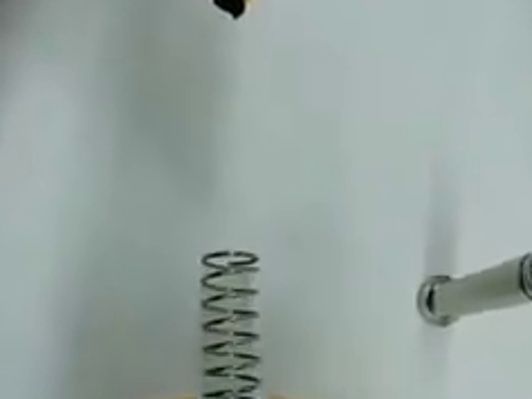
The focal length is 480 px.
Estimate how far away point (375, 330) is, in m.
0.139
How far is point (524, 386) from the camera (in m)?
0.131
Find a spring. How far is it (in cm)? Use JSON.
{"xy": [232, 328], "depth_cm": 14.0}
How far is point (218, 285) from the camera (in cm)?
14.4
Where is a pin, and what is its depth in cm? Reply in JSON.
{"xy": [490, 285], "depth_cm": 10.3}
